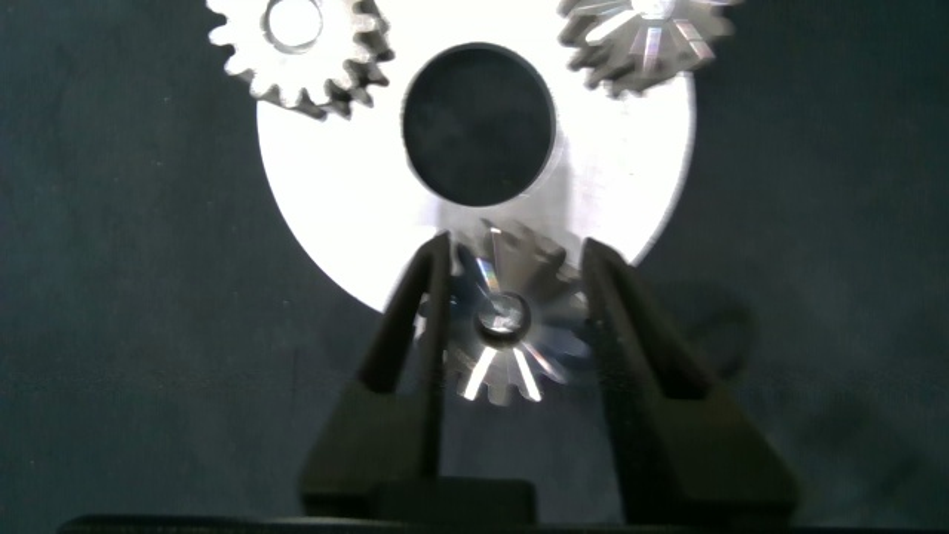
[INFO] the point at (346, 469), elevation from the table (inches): 4.0
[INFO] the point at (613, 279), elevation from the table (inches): 2.5
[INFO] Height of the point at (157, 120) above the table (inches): 0.0
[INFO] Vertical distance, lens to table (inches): 6.5
